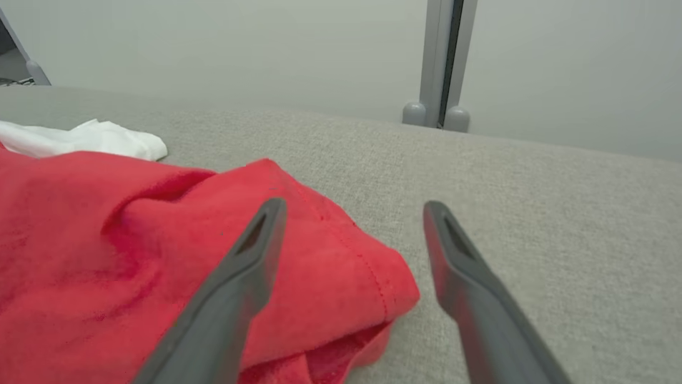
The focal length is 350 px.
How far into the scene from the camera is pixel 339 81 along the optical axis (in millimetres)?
595

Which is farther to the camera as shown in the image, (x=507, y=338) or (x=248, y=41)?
(x=248, y=41)

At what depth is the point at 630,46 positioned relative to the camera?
0.410 m

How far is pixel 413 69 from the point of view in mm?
537

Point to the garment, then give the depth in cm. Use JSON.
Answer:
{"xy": [332, 295], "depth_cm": 12.5}

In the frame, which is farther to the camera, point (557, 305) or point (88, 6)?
point (88, 6)

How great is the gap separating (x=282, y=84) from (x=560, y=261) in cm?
56.6

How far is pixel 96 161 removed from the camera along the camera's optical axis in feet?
0.491

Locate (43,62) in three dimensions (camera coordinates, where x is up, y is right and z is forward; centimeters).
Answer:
(32.0, -73.5, 86.5)

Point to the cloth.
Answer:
(354, 207)

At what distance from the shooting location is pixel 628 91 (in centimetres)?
44.3

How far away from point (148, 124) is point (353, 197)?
223 millimetres

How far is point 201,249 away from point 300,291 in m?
0.039

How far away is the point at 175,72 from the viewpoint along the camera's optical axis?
0.721 m

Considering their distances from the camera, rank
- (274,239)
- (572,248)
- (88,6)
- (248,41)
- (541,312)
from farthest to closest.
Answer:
(88,6), (248,41), (572,248), (541,312), (274,239)

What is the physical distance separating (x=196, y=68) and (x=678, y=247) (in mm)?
750

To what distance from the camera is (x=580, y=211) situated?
0.206 meters

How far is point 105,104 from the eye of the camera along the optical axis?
377 millimetres

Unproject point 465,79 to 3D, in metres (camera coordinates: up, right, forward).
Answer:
(0.172, 0.188, 0.519)
